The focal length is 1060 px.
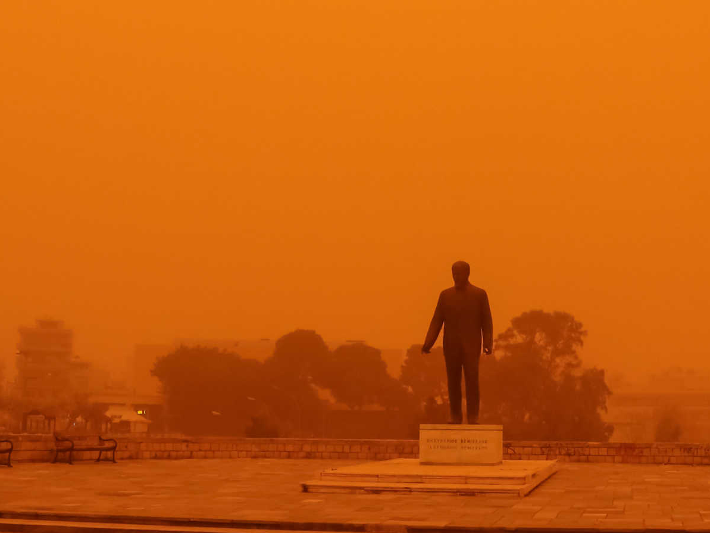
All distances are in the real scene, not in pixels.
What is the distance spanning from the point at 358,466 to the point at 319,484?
1845mm

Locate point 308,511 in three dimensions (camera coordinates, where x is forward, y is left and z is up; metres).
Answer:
(12.45, 0.51, -2.81)

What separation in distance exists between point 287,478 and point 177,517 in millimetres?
6464

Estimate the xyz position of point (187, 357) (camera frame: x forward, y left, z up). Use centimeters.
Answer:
(5271, 796, -439)

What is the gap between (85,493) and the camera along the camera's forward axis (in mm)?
15032

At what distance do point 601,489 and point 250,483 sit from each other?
5.53m

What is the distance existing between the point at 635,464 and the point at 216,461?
923 centimetres

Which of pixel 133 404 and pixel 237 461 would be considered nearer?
pixel 237 461

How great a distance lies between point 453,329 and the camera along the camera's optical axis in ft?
56.6

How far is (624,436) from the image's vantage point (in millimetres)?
47489

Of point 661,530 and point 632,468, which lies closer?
point 661,530

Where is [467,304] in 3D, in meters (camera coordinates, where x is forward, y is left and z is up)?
(17.29, -1.85, -0.63)

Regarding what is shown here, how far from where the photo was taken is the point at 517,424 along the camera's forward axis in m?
43.3

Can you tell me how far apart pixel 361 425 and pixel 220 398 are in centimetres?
678

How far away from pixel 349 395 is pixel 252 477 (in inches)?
1205

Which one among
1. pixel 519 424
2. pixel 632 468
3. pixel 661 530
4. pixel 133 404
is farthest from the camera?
pixel 133 404

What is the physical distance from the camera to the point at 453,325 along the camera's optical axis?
17.3 metres

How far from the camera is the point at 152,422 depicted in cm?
5638

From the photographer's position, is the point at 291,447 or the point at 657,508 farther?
the point at 291,447

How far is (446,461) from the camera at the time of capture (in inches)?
655

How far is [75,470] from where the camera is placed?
1995cm

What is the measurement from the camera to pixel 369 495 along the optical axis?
47.7 feet

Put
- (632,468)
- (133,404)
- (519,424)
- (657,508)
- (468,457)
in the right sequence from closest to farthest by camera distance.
1. (657,508)
2. (468,457)
3. (632,468)
4. (519,424)
5. (133,404)
